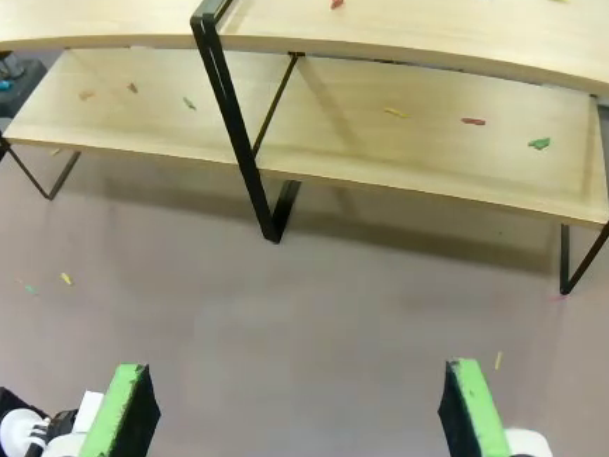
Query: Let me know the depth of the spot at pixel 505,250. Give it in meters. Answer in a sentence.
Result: The spot at pixel 505,250 is at a depth of 0.646 meters.
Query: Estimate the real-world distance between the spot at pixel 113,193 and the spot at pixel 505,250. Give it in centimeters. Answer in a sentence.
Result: The real-world distance between the spot at pixel 113,193 and the spot at pixel 505,250 is approximately 60.3 centimeters.
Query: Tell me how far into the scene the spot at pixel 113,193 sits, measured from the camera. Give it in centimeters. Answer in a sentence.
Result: The spot at pixel 113,193 appears at a camera distance of 78.3 centimeters.
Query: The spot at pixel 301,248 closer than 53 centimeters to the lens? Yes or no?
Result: no
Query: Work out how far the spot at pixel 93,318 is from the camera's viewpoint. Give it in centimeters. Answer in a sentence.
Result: The camera sees the spot at pixel 93,318 at a depth of 66.9 centimeters.
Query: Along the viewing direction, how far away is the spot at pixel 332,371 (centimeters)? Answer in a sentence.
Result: The z-distance from the camera to the spot at pixel 332,371 is 59.5 centimeters.
